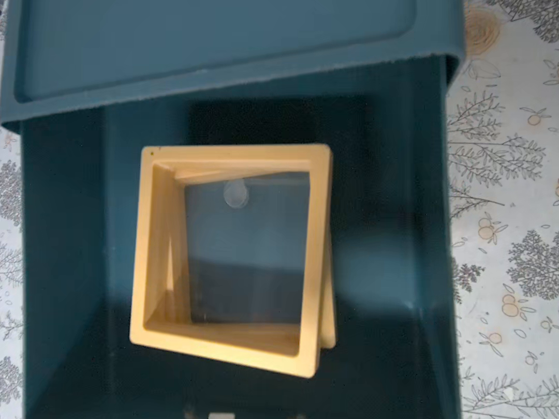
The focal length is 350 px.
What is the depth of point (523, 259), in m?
0.277
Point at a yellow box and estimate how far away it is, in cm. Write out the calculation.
Location: (281, 348)
Edges: (232, 146), (232, 362)
Size in the image = 362 - 146 = 216 px
Physical size ≈ 9.1 cm
Depth = focal length · physical size / size in the image = 350 · 9.1 / 216 = 14.7 cm
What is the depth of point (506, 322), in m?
0.277
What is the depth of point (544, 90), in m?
0.282
